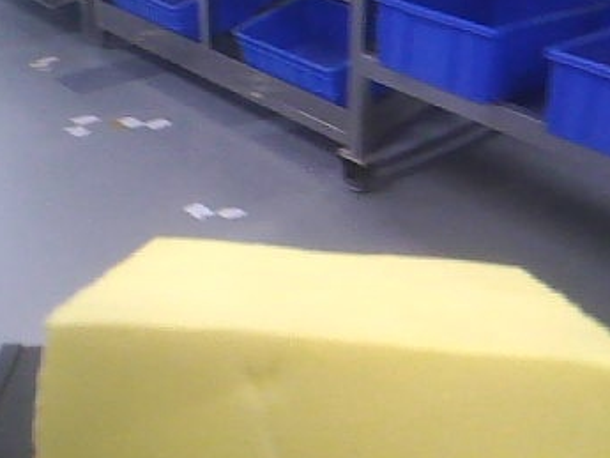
distance from camera to the yellow foam block at (x=338, y=439)?
8.3 cm
Pixel (x=411, y=230) farther than pixel (x=301, y=448) by?
196.7 cm
I'd like the distance from the camera to pixel (x=66, y=320).
8.3 cm
From where the camera stands, is pixel (x=518, y=244) or pixel (x=419, y=142) closer?
pixel (x=518, y=244)
What's the range from the camera to pixel (x=414, y=202)?
216.1 cm
How far into the scene is pixel (x=453, y=269), counting from the camera?
10.7 cm
